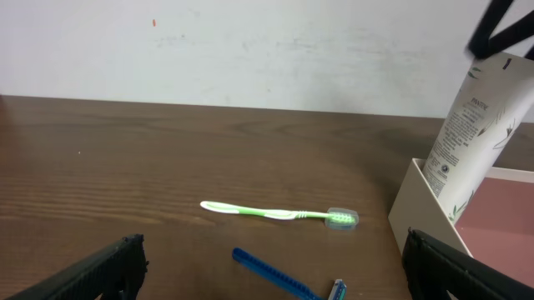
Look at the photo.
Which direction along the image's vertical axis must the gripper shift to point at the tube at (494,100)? up
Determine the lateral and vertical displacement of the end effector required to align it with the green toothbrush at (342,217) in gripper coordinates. 3.4 inches to the right / 5.4 inches down
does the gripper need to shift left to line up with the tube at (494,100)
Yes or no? no
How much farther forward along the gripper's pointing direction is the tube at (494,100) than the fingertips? approx. 5.5 inches
